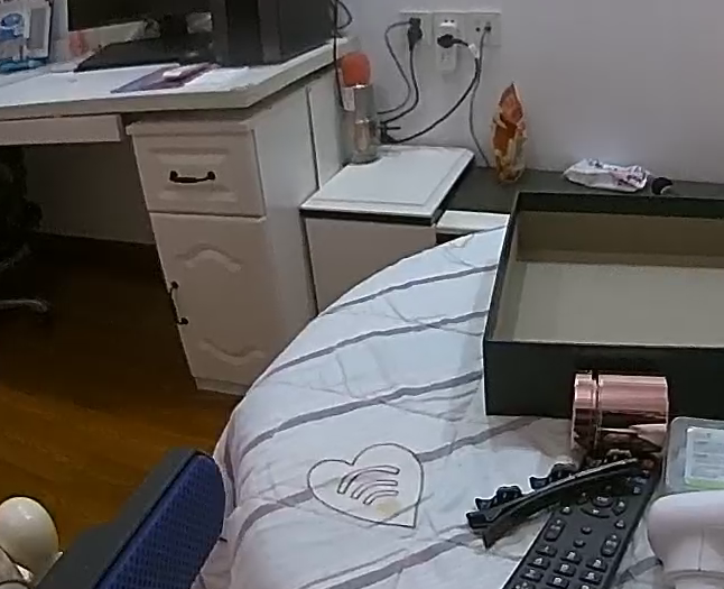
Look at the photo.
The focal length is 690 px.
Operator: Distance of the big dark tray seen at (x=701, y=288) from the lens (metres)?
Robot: 0.516 metres
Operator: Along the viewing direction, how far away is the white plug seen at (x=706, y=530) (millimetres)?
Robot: 268 millimetres
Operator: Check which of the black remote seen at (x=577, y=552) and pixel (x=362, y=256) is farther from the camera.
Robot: pixel (x=362, y=256)
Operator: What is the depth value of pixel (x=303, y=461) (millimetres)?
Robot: 400 millimetres
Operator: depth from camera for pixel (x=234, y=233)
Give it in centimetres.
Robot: 140.8 centimetres
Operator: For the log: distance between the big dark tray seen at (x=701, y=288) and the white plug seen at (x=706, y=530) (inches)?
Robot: 11.8 inches
